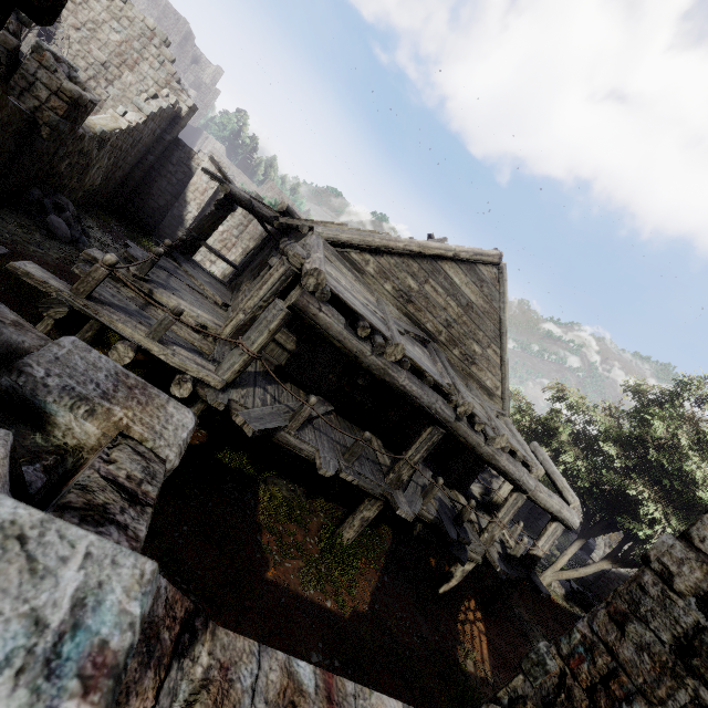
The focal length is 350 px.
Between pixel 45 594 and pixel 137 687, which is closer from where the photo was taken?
pixel 45 594

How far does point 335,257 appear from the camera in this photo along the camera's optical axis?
830 centimetres

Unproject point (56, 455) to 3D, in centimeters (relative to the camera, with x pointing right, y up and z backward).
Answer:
(-98, -33, -117)

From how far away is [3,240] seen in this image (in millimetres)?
9656

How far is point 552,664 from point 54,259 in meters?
14.5

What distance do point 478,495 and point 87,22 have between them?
2847 cm

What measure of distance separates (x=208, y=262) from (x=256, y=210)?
14.5m

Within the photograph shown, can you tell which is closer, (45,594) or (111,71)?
(45,594)

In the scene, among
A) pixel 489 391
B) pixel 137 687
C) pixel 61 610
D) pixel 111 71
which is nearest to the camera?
pixel 61 610

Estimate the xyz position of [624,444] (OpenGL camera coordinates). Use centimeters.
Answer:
(1165, -388, -1525)

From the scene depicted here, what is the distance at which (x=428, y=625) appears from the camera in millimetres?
8570

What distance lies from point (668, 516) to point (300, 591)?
1406 cm

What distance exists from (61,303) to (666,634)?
23.6 ft

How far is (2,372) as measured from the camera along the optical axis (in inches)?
45.6

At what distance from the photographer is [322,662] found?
18.9ft

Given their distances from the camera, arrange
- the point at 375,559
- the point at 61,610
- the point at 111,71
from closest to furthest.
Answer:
the point at 61,610 → the point at 375,559 → the point at 111,71

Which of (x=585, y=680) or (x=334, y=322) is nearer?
(x=585, y=680)

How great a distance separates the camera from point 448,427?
8312mm

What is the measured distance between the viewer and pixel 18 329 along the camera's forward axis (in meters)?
1.32

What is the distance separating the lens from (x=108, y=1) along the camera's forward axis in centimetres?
1717

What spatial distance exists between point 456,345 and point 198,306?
23.2 ft

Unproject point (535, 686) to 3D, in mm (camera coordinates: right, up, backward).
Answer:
(1443, -2636, -2807)

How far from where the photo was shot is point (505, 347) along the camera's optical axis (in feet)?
35.4
